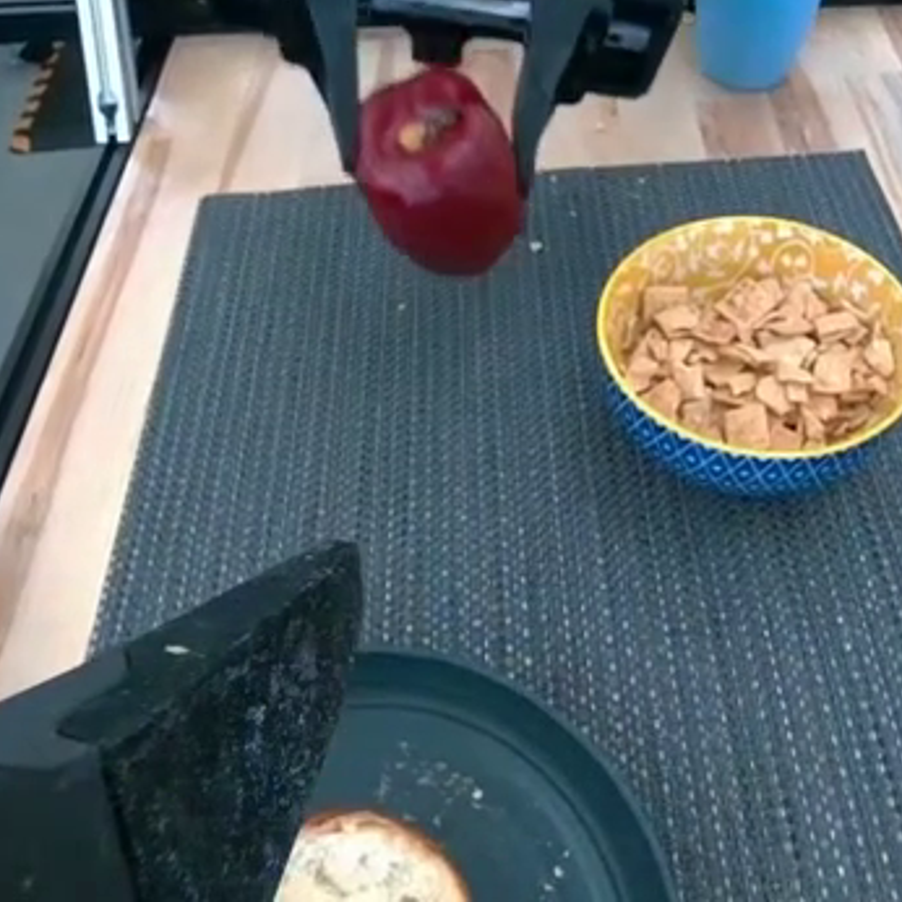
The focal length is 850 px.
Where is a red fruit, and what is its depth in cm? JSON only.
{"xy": [436, 149], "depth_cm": 29.8}
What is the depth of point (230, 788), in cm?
7.3
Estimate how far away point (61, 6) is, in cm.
54.3
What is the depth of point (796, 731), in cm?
28.5
